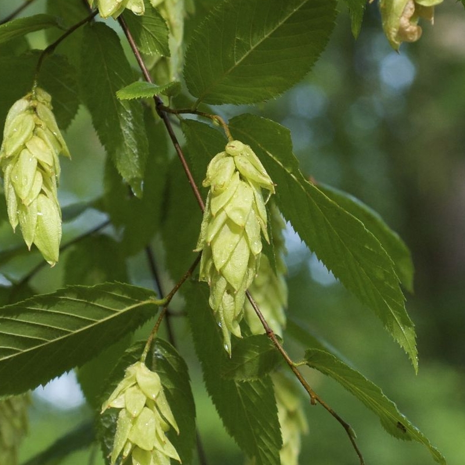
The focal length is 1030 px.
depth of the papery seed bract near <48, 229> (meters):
0.233
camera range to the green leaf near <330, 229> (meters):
0.252
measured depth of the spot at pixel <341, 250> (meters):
0.253
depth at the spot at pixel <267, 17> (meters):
0.249
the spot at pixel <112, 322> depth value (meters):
0.262
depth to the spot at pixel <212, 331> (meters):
0.272
